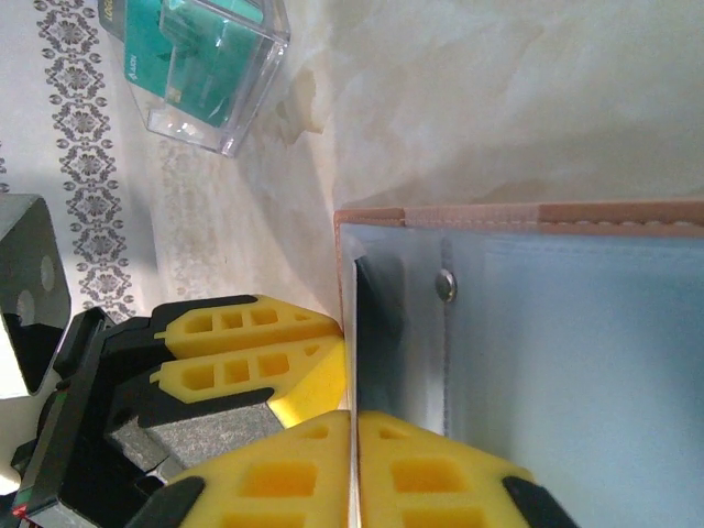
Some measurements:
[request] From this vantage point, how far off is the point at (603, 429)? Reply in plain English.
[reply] 7.8 centimetres from the camera.
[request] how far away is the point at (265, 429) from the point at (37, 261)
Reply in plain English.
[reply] It comes to 8.2 centimetres.
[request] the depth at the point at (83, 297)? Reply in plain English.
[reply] It's 64.9 centimetres away.
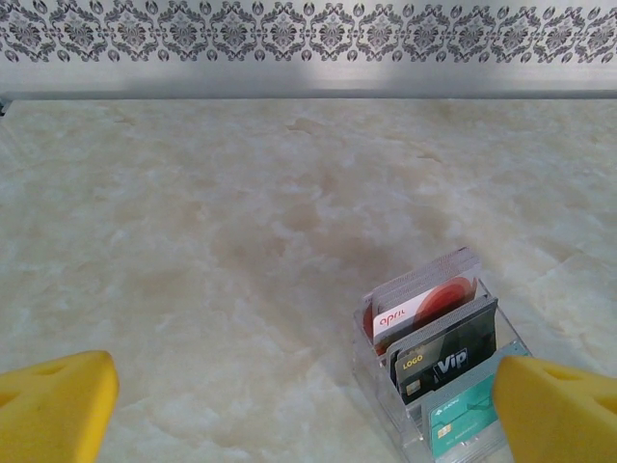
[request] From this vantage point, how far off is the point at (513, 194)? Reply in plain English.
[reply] 41.6 centimetres from the camera.
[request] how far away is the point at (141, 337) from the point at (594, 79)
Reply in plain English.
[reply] It comes to 67.5 centimetres.
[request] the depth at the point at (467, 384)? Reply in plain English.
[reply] It's 24.1 centimetres away.
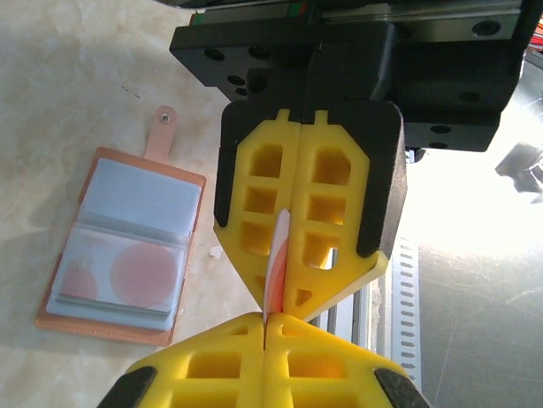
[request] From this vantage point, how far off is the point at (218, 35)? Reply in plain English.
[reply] 10.6 centimetres from the camera.
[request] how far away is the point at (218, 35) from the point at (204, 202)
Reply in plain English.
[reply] It comes to 24.6 centimetres.
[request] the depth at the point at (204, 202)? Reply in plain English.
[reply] It's 34.2 centimetres away.
